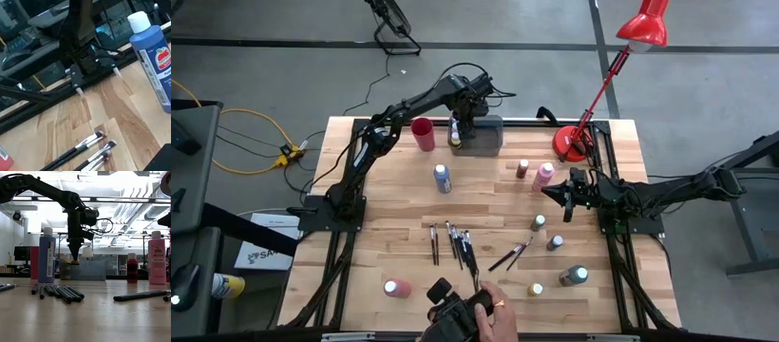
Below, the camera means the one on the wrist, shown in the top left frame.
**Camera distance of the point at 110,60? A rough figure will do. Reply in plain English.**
The camera is 0.73 m from the point at 110,60.

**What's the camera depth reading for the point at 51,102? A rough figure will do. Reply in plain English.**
Approximately 0.75 m.

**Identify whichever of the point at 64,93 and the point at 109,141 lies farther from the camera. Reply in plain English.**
The point at 64,93, it's more distant.

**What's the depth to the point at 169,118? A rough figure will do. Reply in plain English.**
The point at 169,118 sits about 0.42 m away.

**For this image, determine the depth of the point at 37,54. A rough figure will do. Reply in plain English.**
Maybe 1.10 m.

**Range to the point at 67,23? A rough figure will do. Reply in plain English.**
Depth: 0.66 m.

